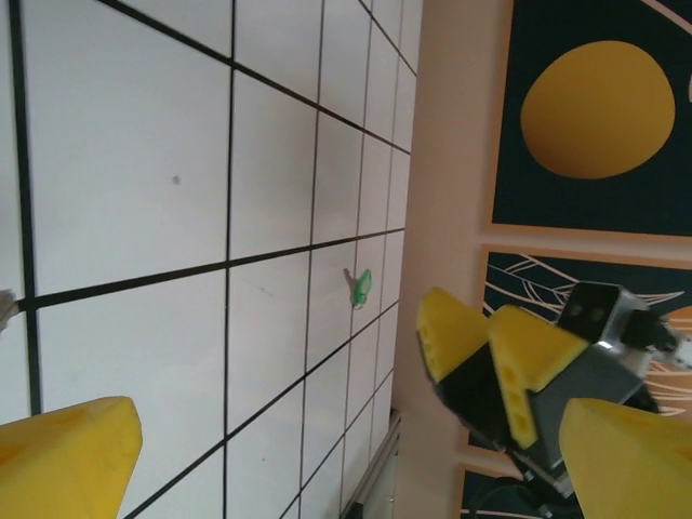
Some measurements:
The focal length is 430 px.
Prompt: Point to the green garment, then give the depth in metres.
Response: not in the image

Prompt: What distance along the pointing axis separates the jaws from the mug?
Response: no mug in view

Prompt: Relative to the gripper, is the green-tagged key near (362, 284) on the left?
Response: nope

